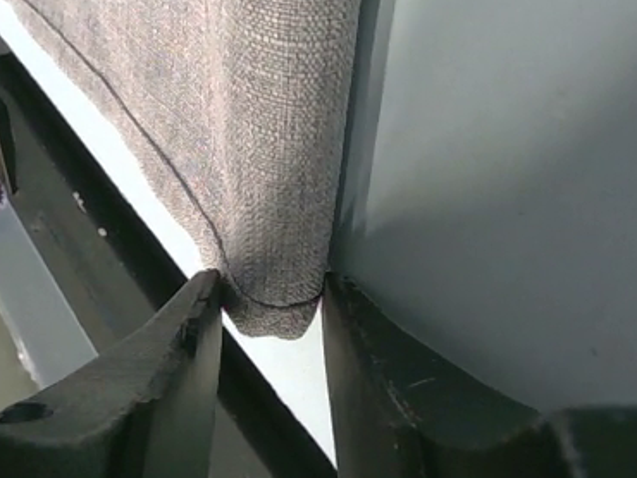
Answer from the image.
The estimated depth of pixel x=279, y=454 from the camera is 0.228 meters.
The distance between the lens and pixel x=0, y=153 is 0.397 meters.
Seen from the camera, pixel x=364, y=332 lies at a depth of 0.104 meters.
Taking depth into account, pixel x=90, y=133 and pixel x=291, y=348 are 0.136 meters apart.
Looking at pixel x=389, y=394 and pixel x=90, y=133, what sits nearer the lens is pixel x=389, y=394.
